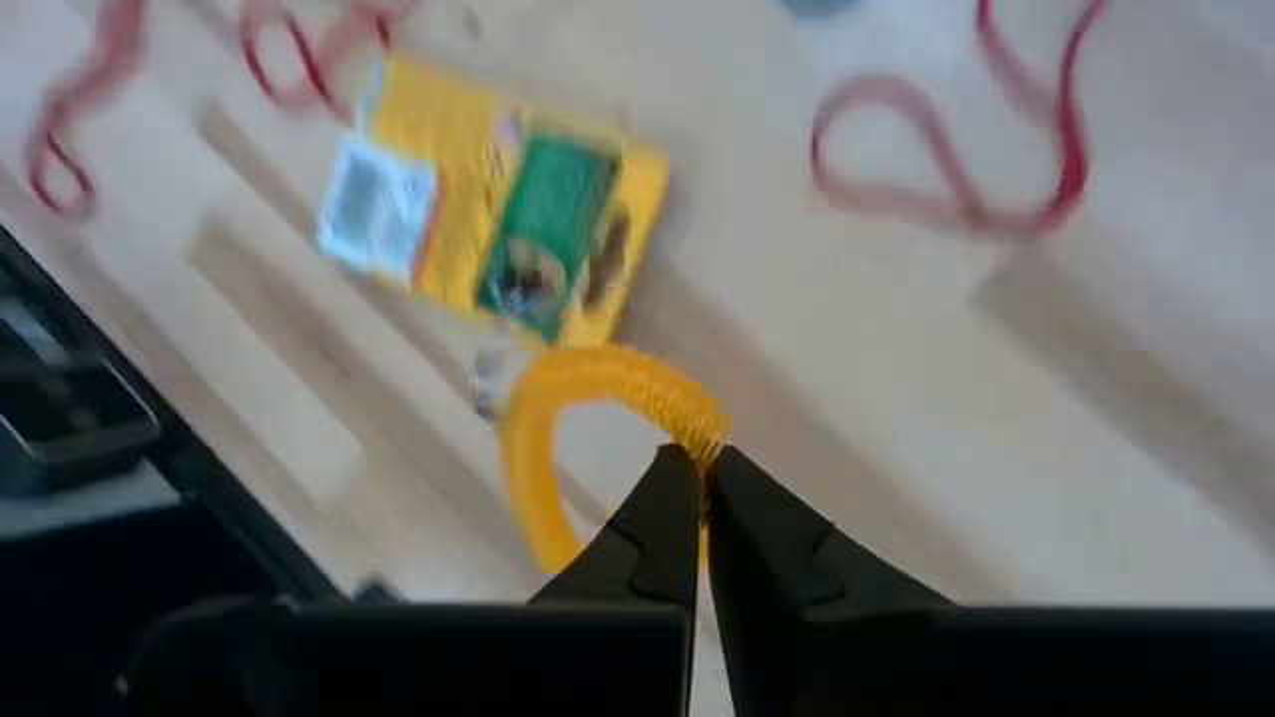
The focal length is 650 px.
Operator: What would you say the width of the yellow-and-green crayon box is? (in centimeters) A rough figure will do. Answer in JSON.
Robot: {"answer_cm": 7}
